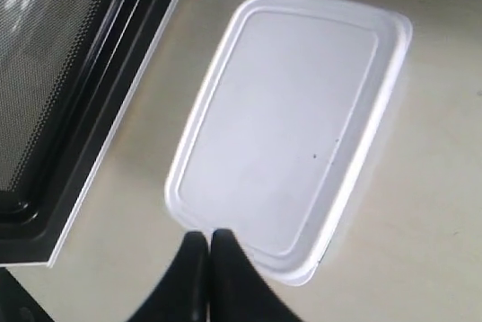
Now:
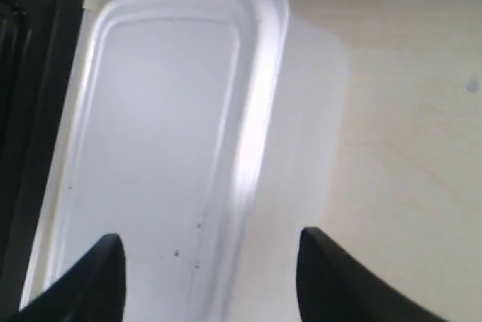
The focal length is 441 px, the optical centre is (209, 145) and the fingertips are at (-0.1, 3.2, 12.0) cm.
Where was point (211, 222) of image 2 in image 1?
[347, 138]
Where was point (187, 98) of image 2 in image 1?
[330, 67]
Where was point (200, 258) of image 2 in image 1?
[335, 159]
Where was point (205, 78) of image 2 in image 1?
[348, 58]
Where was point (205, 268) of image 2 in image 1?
[339, 165]
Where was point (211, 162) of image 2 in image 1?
[350, 105]
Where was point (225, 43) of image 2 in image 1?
[367, 42]
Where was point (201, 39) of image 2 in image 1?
[346, 35]
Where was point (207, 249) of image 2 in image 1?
[342, 155]
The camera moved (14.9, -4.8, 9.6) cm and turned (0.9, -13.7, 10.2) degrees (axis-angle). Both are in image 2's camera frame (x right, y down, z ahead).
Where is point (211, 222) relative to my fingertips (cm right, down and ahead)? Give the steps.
Match in image 1: (347, 138)
Lens distortion: small
Without the rotation = (347, 138) rotated by (-0.9, 13.7, -10.2) degrees = (471, 107)
Shift in x = 471 − 211 = 260 px
Pixels from centre = 471 − 209 = 262 px
Depth = (focal length × move right − pixels from centre × move ahead) ÷ shift = (441 × 14.9 − 262 × 9.6) ÷ 260 = (6570.9 − 2515.2) ÷ 260 = 4055.7 ÷ 260 = 15.6 cm
Right of the camera = (x − centre x) × depth ÷ focal length = (211 − 209) × 15.6 ÷ 441 = 0.1 cm
Down from the camera = (y − centre y) × depth ÷ focal length = (222 − 145) × 15.6 ÷ 441 = 2.7 cm
From the fingertips = (right, down, depth) − fingertips = (0.1, 2.7, 15.6) − (-0.1, 3.2, 12.0) = (0.2, -0.5, 3.6) cm
If I closed now, would that point be between the fingertips? no
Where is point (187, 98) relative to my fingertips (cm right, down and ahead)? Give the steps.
Match in image 1: (330, 67)
Lens distortion: small
Without the rotation = (330, 67) rotated by (-0.9, 13.7, -10.2) degrees = (435, 35)
Shift in x = 435 − 187 = 248 px
Pixels from centre = 435 − 209 = 226 px
Depth = (focal length × move right − pixels from centre × move ahead) ÷ shift = (441 × 14.9 − 226 × 9.6) ÷ 248 = (6570.9 − 2169.6) ÷ 248 = 4401.3 ÷ 248 = 17.7 cm
Right of the camera = (x − centre x) × depth ÷ focal length = (187 − 209) × 17.7 ÷ 441 = -0.9 cm
Down from the camera = (y − centre y) × depth ÷ focal length = (98 − 145) × 17.7 ÷ 441 = -1.9 cm
From the fingertips = (right, down, depth) − fingertips = (-0.9, -1.9, 17.7) − (-0.1, 3.2, 12.0) = (-0.8, -5.1, 5.7) cm
If I closed now, would that point be between the fingertips? no
